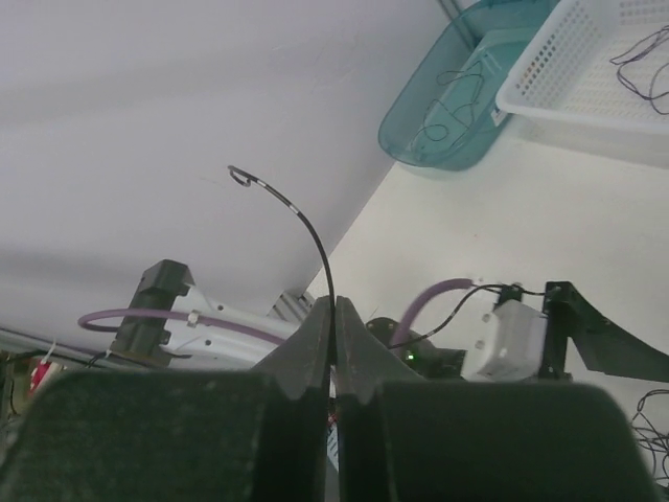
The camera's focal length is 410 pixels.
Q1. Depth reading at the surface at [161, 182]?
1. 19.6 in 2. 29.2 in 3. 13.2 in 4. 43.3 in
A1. 2

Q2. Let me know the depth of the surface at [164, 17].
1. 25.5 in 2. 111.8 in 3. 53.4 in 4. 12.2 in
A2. 1

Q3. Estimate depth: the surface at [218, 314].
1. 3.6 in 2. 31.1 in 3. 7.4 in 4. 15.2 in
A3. 4

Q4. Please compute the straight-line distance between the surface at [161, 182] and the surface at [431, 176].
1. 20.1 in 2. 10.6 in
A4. 1

